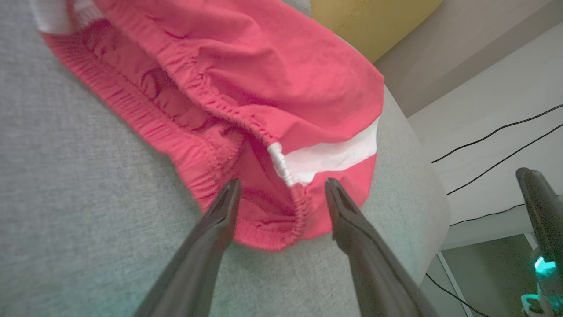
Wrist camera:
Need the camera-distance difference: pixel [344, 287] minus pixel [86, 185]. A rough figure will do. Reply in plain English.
Pixel [344, 287] is more remote from the camera than pixel [86, 185] by 9 centimetres.

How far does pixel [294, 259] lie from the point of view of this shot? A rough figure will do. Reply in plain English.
The estimated depth of pixel [294, 259] from the camera is 15 centimetres.

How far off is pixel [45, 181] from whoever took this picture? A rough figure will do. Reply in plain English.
The depth of pixel [45, 181] is 8 centimetres.

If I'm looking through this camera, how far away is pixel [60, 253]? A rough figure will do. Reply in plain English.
The camera sees pixel [60, 253] at a depth of 7 centimetres.

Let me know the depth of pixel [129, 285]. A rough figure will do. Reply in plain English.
Measured from the camera, pixel [129, 285] is 8 centimetres away.

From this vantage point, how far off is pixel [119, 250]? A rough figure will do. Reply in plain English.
The camera sees pixel [119, 250] at a depth of 9 centimetres.

